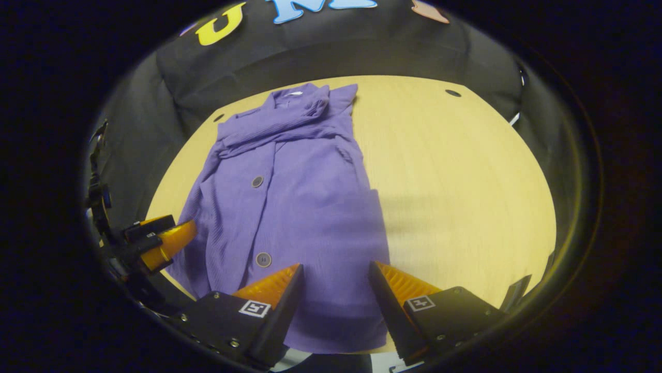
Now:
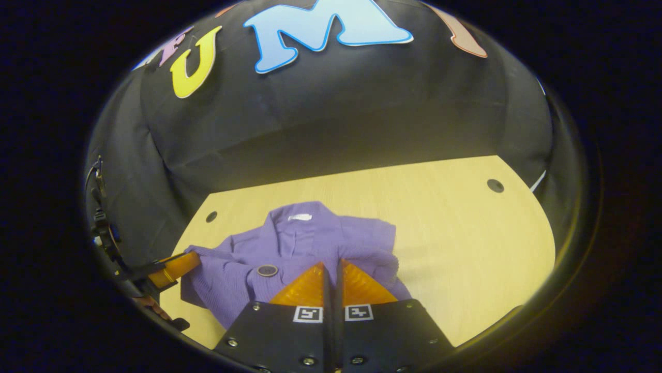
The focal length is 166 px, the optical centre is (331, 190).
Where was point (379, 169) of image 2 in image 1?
[355, 78]
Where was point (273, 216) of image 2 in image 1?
[274, 95]
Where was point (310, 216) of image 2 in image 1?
[301, 92]
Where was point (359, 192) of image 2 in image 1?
[337, 86]
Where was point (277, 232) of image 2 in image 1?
[276, 103]
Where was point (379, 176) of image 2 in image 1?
[354, 80]
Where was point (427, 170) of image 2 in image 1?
[391, 80]
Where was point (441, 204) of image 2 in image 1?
[396, 91]
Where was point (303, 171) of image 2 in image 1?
[298, 80]
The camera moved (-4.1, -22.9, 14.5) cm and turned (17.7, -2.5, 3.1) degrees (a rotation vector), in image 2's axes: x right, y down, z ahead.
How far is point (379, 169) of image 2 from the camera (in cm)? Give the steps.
In image 1: (355, 78)
Lens distortion: too large to triangulate
Depth ≈ 42.3 cm
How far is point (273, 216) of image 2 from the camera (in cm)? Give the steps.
In image 1: (274, 95)
Lens distortion: too large to triangulate
Depth ≈ 34.0 cm
